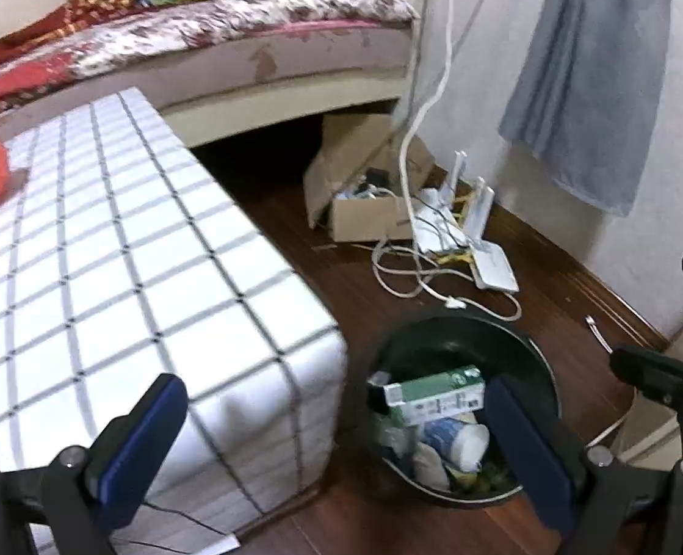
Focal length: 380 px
What's the as-the-crow-flies distance from point (428, 129) to point (146, 525), in centimetres?
107.1
I'd like to know the distance between point (232, 388) and point (206, 273). (Unit: centimetres)
7.0
Report the point-to-point distance between point (215, 332) and point (570, 143). (Unit: centimetres)
62.8
i need the depth for point (431, 112)
(Unit: centimetres)
95.7
How far from the camera would you say point (570, 143) is, in centimetres?
52.2
Answer this for the image: point (428, 129) closer to the camera than point (146, 525)? (Y/N)
N
what depth is point (232, 388) at
(Unit: centimetres)
15.0
Point (215, 332) or point (206, 273), farther from camera?
point (206, 273)
